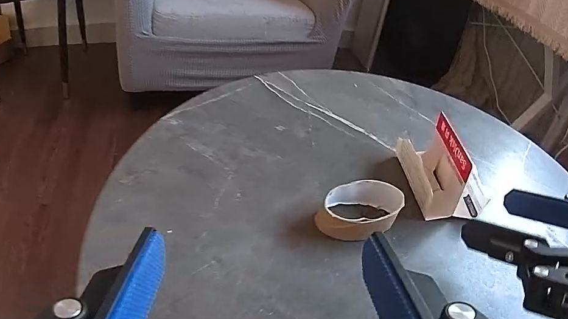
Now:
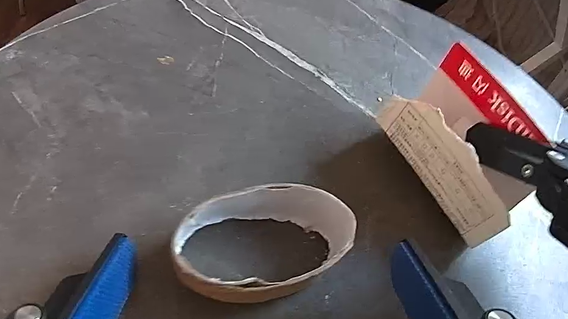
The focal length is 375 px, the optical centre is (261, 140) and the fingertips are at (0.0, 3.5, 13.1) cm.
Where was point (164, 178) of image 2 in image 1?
[300, 188]
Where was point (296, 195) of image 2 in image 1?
[376, 186]
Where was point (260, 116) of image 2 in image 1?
[341, 156]
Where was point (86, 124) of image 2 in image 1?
[246, 162]
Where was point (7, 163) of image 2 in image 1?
[200, 182]
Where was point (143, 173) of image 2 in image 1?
[288, 185]
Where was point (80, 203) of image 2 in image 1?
[257, 201]
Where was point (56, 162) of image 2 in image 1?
[235, 182]
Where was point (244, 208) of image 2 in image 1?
[351, 194]
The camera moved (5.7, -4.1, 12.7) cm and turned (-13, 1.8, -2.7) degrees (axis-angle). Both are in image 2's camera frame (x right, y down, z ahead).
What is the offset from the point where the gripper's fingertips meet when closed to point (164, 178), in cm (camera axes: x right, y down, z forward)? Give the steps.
Same point in image 1: (300, 188)
Lens distortion: small
Corrected for the turn = (300, 188) rotated by (13, -1.8, 2.7) degrees = (288, 104)
Shift in x = 288 − 164 = 124 px
Pixels from centre = 288 − 261 = 27 px
Depth = (focal length × move right − pixels from centre × move ahead) ÷ shift = (375 × 5.7 − 27 × 12.7) ÷ 124 = (2137.5 − 342.9) ÷ 124 = 1794.6 ÷ 124 = 14.5 cm
Right of the camera ≈ -3.9 cm
Down from the camera ≈ 1.5 cm
Offset = (right, down, depth) − fingertips = (-3.9, 1.5, 14.5) − (0.0, 3.5, 13.1) = (-3.9, -2.0, 1.4) cm
Between the fingers? no
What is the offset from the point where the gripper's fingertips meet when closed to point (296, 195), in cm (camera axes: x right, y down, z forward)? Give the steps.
Same point in image 1: (376, 186)
Lens distortion: small
Corrected for the turn = (376, 186) rotated by (13, -1.8, 2.7) degrees = (363, 106)
Shift in y = 106 − 195 = -89 px
Pixels from centre = 106 − 140 = -34 px
Depth = (focal length × move down − pixels from centre × move ahead) ÷ shift = (375 × (-4.1) − (-34) × 12.7) ÷ (-89) = (-1537.5 − (-431.8)) ÷ (-89) = -1105.7 ÷ (-89) = 12.4 cm
Right of the camera = (x − centre x) × depth ÷ focal length = (296 − 261) × 12.4 ÷ 375 = 1.2 cm
Down from the camera = (y − centre y) × depth ÷ focal length = (195 − 140) × 12.4 ÷ 375 = 1.8 cm
Offset = (right, down, depth) − fingertips = (1.2, 1.8, 12.4) − (0.0, 3.5, 13.1) = (1.2, -1.7, -0.7) cm
Between the fingers? maybe
